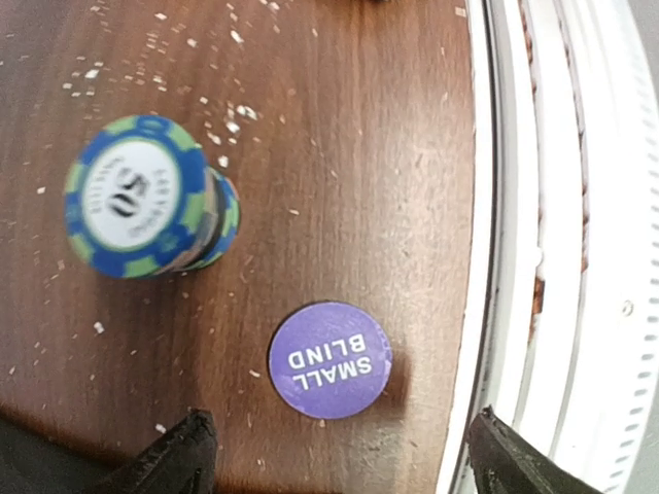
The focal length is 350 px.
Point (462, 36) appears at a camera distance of 5.5 inches.
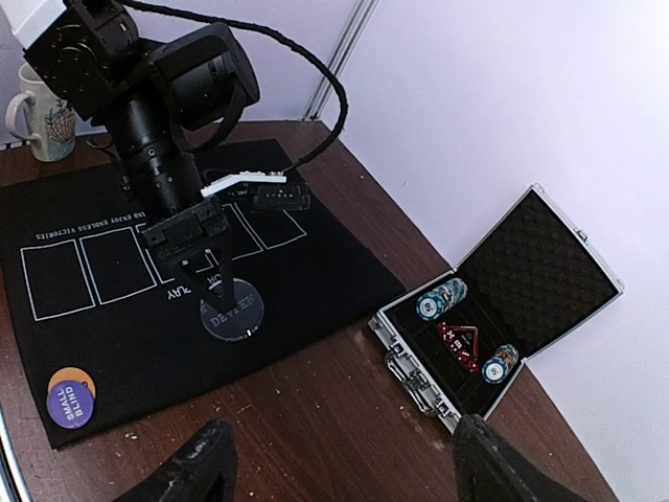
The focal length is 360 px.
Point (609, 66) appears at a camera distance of 14.5 inches.
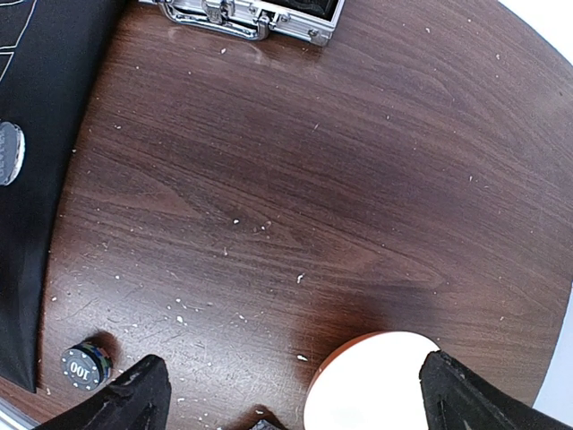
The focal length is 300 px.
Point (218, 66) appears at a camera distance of 9.4 inches.
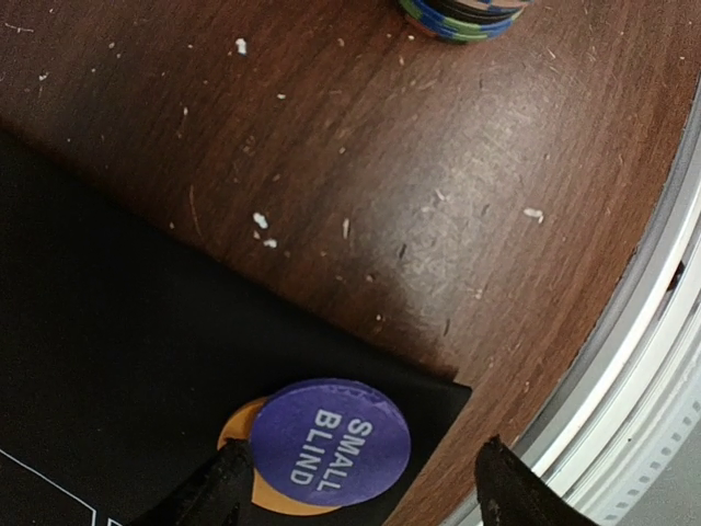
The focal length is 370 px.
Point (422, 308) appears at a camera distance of 4.4 inches.
